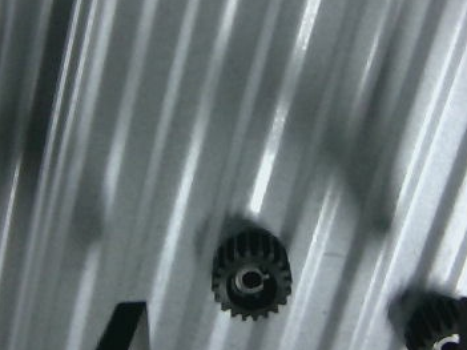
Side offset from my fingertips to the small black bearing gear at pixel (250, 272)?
Probably 1.3 cm to the left.

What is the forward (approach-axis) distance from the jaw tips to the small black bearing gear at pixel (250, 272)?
0.9 cm forward.

